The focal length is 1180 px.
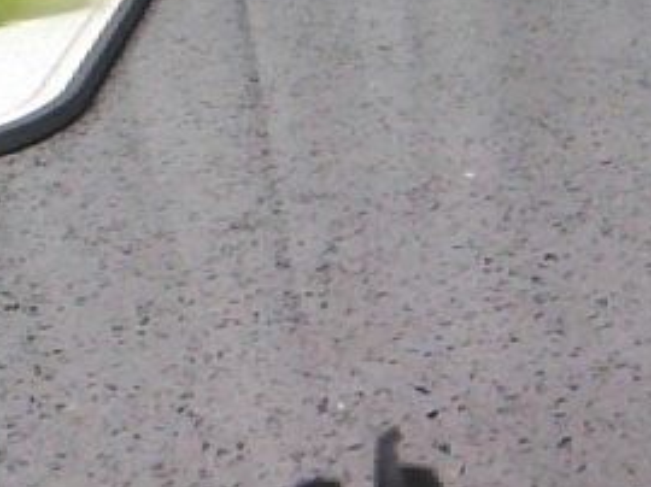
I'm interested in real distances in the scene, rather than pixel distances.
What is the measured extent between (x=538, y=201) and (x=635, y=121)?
57 millimetres

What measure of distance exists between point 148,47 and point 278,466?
270 millimetres

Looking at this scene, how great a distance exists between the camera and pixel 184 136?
0.389 m

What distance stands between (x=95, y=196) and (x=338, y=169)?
0.241 ft

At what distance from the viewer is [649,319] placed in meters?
0.267

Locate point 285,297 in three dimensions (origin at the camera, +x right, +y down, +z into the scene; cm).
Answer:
(-1.0, 1.3, 29.3)

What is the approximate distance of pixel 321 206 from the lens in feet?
1.096

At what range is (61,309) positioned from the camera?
0.301 meters

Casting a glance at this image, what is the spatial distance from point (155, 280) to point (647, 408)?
0.131m

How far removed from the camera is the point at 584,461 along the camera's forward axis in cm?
22.8

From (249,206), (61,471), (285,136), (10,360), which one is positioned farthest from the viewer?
(285,136)

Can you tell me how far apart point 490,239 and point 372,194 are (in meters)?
0.045

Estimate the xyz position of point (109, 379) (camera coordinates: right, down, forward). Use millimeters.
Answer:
(-49, 31, 272)

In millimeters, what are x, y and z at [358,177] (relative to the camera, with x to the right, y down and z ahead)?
(10, -19, 346)

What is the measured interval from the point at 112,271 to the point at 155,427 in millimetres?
72

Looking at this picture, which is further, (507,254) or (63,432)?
(507,254)

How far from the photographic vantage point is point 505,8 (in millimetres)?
459

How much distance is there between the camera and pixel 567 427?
0.778 feet

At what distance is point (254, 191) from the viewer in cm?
34.7

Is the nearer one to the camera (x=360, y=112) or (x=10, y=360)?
(x=10, y=360)

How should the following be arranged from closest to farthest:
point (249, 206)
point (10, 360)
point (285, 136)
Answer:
point (10, 360), point (249, 206), point (285, 136)

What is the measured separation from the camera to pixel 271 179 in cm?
35.2

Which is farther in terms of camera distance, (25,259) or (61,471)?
(25,259)
